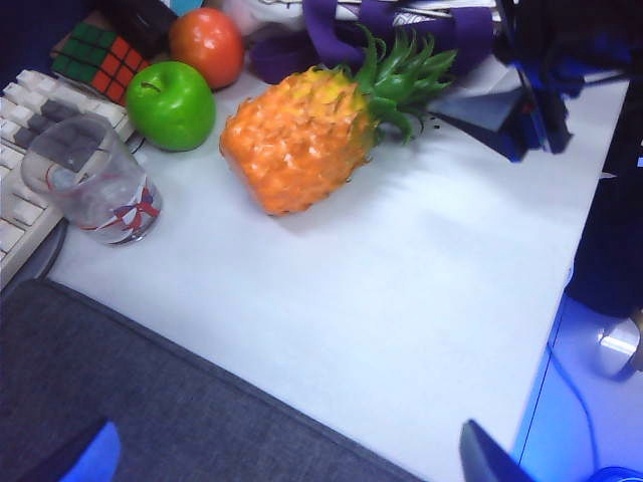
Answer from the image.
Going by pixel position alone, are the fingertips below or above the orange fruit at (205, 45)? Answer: Below
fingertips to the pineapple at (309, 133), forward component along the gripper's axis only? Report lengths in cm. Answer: 28.0 cm
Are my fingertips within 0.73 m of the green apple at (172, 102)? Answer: Yep
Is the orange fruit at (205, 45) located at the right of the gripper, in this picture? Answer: Nope
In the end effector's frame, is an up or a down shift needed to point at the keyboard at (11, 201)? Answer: Down
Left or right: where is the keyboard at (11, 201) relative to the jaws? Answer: Left
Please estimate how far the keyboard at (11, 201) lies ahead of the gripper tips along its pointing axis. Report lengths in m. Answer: 0.304 m
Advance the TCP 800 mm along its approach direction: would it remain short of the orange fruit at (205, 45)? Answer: Nope
